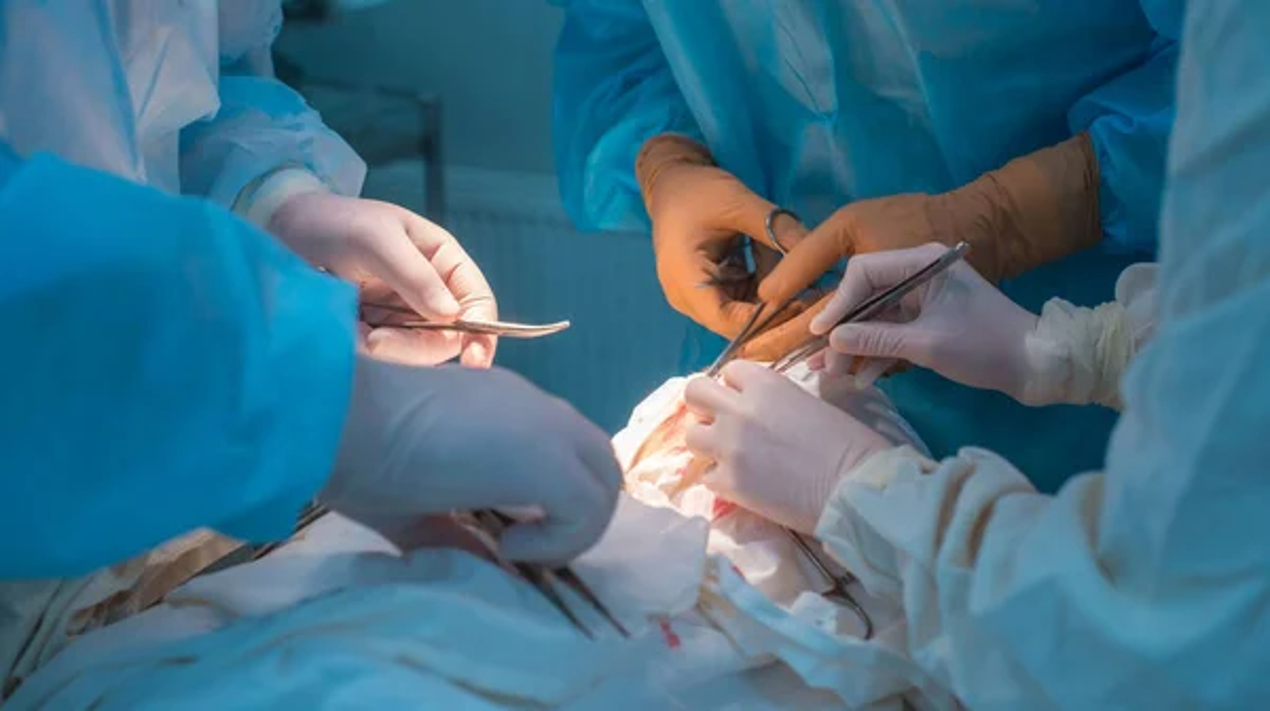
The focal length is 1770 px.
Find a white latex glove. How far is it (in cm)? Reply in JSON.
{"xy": [993, 331], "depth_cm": 99.5}
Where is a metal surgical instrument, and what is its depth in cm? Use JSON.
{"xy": [466, 324], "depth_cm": 107.7}
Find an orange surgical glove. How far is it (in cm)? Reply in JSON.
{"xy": [974, 214], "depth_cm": 108.3}
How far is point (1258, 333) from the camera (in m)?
0.720
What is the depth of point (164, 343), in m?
0.753
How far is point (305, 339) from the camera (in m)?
0.777
